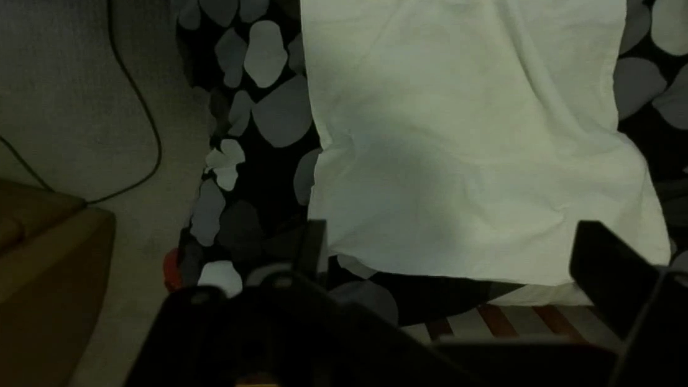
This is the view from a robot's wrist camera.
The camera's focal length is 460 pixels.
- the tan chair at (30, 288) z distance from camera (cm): 96.2
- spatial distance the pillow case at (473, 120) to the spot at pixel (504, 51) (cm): 9.0
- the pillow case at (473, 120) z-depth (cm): 56.2
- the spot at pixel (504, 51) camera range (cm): 54.5
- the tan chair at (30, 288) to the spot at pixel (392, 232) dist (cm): 81.3
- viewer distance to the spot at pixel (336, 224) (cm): 56.0
